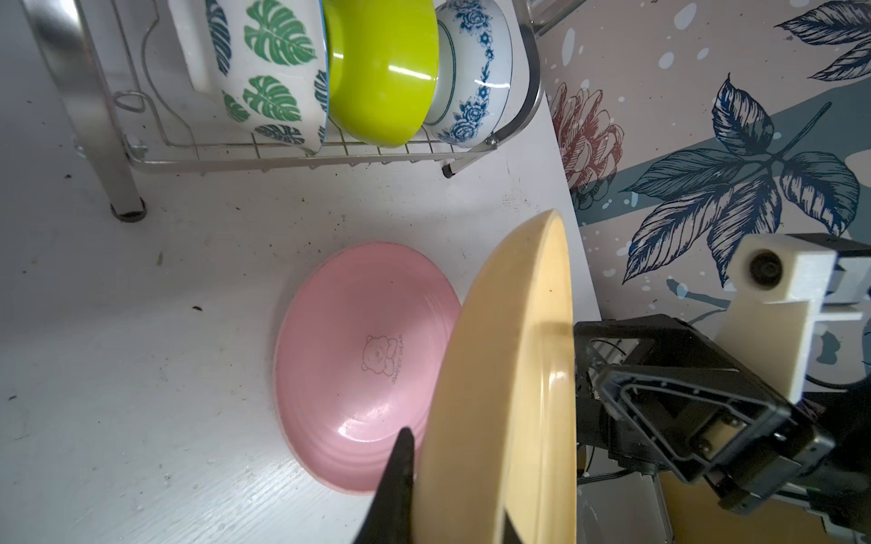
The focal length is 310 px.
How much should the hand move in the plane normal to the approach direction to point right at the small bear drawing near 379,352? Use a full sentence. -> The sideways and vertical offset from the gripper's axis to the small bear drawing near 379,352 is 4.9 centimetres left and 11.3 centimetres down.
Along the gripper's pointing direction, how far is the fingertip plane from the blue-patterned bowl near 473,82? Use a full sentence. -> Measured along the approach axis, the fingertips are short of the blue-patterned bowl near 473,82 by 21.8 centimetres.
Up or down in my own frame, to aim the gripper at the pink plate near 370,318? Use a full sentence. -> For pointing at the pink plate near 370,318, the required vertical shift in gripper coordinates is down.
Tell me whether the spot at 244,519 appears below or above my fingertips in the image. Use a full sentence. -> The spot at 244,519 appears below the fingertips in the image.
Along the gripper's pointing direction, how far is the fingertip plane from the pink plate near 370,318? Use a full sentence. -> Measured along the approach axis, the fingertips are short of the pink plate near 370,318 by 17.6 centimetres.
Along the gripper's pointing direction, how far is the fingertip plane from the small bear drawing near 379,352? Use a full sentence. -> Measured along the approach axis, the fingertips are short of the small bear drawing near 379,352 by 16.6 centimetres.
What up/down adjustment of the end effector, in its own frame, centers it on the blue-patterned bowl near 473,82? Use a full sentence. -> In the gripper's frame, the vertical correction needed to align with the blue-patterned bowl near 473,82 is 10.0 centimetres up.
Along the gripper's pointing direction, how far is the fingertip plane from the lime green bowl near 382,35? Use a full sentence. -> Measured along the approach axis, the fingertips are short of the lime green bowl near 382,35 by 16.2 centimetres.
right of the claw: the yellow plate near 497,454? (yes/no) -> yes
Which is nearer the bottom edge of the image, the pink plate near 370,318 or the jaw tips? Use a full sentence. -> The jaw tips are closer to the bottom edge than the pink plate near 370,318.
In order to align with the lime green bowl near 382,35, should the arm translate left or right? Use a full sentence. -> The lime green bowl near 382,35 is positioned to the gripper's left.
